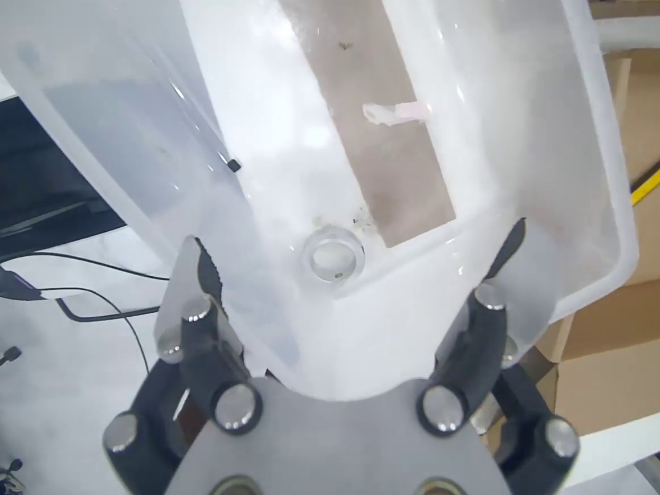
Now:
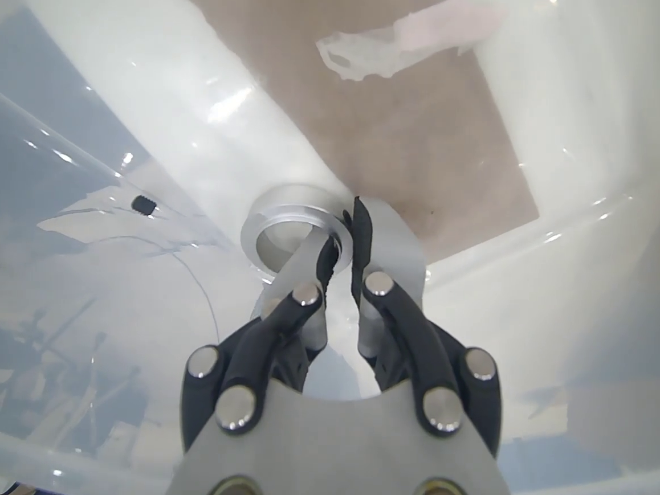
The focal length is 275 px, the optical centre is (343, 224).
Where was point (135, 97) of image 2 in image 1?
[256, 183]
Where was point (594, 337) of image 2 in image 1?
hidden
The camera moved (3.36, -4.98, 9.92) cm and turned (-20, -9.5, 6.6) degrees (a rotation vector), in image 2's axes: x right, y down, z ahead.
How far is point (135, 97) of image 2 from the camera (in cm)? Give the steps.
Same point in image 1: (256, 183)
Lens distortion: too large to triangulate
Depth by eye: about 9.1 cm
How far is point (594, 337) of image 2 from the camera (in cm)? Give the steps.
Same point in image 1: hidden, so can't triangulate
Depth by eye: about 19.9 cm
